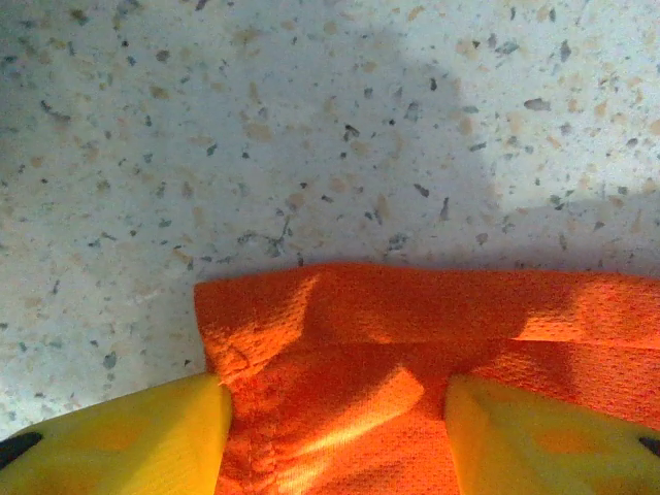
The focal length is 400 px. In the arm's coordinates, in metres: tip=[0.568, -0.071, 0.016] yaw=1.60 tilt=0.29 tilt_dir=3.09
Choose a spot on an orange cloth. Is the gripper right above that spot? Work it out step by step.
Orange cloth: at (335, 356)
Going straight down, the gripper lands at: (335, 394)
Offset right in the image ≈ -0.001 m
Offset up in the image ≈ 0.011 m
Image right, in the arm's axes = (cos(yaw), sin(yaw)) = (cos(1.60), sin(1.60)) = (-0.029, 1.000)
Image up, in the arm's axes = (-sin(yaw), cos(yaw)) = (-1.000, -0.029)
Move = offset right × image right + offset up × image up = -0.001 × (-0.029, 1.000) + 0.011 × (-1.000, -0.029) = (-0.011, -0.001) m
Target = tip + move = (0.568, -0.071) + (-0.011, -0.001) = (0.557, -0.072) m
Length of the move = √((-0.011)² + (-0.001)²) = 0.011 m
Lined up (within 0.02 m)? 0.011 < 0.02, so yes
